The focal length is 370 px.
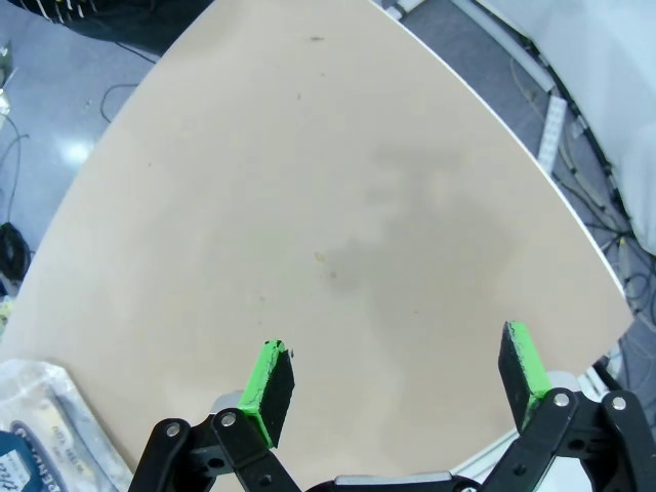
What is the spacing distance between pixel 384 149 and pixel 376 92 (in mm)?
59

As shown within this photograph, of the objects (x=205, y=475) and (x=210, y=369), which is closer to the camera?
(x=205, y=475)

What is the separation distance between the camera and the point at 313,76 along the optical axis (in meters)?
0.354

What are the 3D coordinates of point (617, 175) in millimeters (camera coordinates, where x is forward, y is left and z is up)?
(928, -961, 266)

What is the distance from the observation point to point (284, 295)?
14.71 inches

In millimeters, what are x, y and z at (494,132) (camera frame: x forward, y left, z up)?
(319, -165, 119)

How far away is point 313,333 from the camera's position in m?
0.370

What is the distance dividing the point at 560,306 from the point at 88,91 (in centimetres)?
203.2

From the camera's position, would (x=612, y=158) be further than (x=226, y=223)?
Yes

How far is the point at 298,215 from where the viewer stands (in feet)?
1.200

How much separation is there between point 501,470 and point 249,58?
0.419 metres

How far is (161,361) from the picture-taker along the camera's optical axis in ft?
1.351

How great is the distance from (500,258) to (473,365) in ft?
0.353

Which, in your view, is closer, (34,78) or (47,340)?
(47,340)

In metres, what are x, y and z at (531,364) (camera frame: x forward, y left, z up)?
(0.099, -0.064, -0.033)

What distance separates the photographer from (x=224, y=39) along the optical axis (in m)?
0.373

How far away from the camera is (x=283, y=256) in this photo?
0.371m

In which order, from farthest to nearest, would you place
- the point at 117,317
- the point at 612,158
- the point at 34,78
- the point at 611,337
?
the point at 34,78, the point at 612,158, the point at 117,317, the point at 611,337

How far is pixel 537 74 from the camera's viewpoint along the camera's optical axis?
3.140ft

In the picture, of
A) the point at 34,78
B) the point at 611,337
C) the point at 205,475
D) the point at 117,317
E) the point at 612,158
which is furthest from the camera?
the point at 34,78

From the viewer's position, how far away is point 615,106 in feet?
2.448

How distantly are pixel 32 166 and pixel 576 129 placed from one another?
2.544m

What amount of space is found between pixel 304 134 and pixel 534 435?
33.9 centimetres
